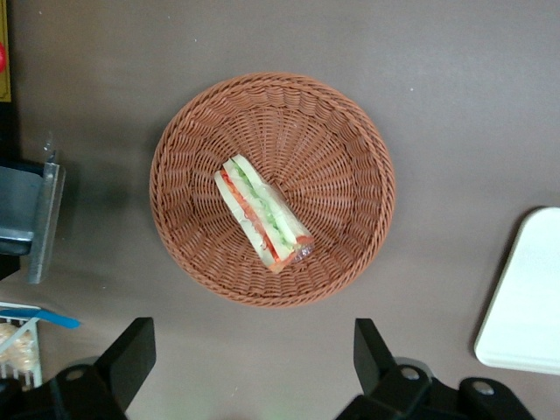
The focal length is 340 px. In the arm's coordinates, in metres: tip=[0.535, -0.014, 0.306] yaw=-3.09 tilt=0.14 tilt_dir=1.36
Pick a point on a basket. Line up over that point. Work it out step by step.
Basket: at (310, 140)
Where the gripper would land: (277, 201)
Error right in the picture ~ 0.038 m
Error up in the picture ~ 0.060 m
Picture right, in the arm's axes = (cos(yaw), sin(yaw)) = (cos(-3.09), sin(-3.09)) = (-0.999, -0.052)
Picture up, in the arm's axes = (-sin(yaw), cos(yaw)) = (0.052, -0.999)
Move = error right * picture right + error up * picture up = 0.038 * (-0.999, -0.052) + 0.060 * (0.052, -0.999) = (-0.035, -0.062) m
New position = tip + move = (0.535, -0.014) + (-0.035, -0.062) = (0.500, -0.076) m
Length of the move = sqrt((-0.035)**2 + (-0.062)**2) = 0.071 m
Lined up before the move (within 0.02 m)? 0.071 >= 0.02, so no
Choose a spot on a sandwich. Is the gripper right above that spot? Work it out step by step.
Sandwich: at (281, 241)
Where the gripper would land: (277, 201)
Error right in the picture ~ 0.004 m
Error up in the picture ~ -0.033 m
Picture right, in the arm's axes = (cos(yaw), sin(yaw)) = (cos(-3.09), sin(-3.09)) = (-0.999, -0.052)
Picture up, in the arm's axes = (-sin(yaw), cos(yaw)) = (0.052, -0.999)
Move = error right * picture right + error up * picture up = 0.004 * (-0.999, -0.052) + (-0.033) * (0.052, -0.999) = (-0.006, 0.033) m
New position = tip + move = (0.535, -0.014) + (-0.006, 0.033) = (0.529, 0.019) m
Length of the move = sqrt((-0.006)**2 + 0.033**2) = 0.034 m
Lined up (within 0.02 m)? 0.034 >= 0.02, so no
